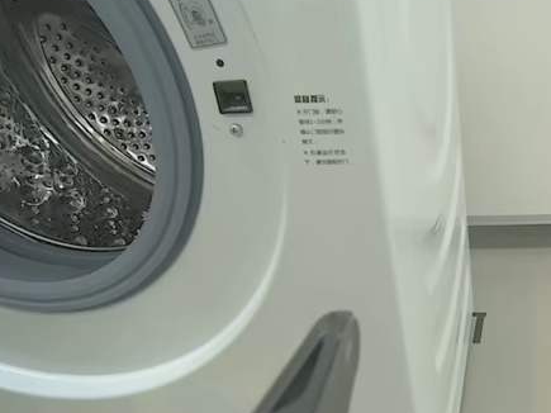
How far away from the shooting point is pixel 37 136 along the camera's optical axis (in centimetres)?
71.9

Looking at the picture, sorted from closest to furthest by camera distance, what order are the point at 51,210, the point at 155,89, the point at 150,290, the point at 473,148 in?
the point at 155,89
the point at 150,290
the point at 51,210
the point at 473,148

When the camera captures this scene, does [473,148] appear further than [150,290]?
Yes

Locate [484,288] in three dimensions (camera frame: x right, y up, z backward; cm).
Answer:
(31.2, -12.2, -91.6)

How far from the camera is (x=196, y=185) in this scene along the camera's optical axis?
432mm

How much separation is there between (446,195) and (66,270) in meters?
0.344

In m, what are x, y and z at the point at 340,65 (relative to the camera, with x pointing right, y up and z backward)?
(0.035, 0.076, -0.349)

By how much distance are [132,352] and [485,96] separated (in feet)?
2.053

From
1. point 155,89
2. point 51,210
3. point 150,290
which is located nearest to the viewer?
point 155,89

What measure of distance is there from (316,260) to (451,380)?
0.289 m

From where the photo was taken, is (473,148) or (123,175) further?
(473,148)

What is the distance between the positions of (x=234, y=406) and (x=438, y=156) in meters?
0.285

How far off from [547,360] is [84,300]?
0.538 metres

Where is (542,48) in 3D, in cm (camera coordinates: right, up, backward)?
(36.8, 22.7, -84.5)

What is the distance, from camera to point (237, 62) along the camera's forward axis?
0.384 m

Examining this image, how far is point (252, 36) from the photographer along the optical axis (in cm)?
36.5

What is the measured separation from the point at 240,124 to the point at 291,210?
5.9 cm

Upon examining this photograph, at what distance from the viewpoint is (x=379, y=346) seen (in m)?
0.422

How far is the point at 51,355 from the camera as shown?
1.794ft

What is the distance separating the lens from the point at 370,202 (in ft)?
1.238

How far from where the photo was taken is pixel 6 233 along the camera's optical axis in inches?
22.98

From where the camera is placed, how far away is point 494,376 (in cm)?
72.9
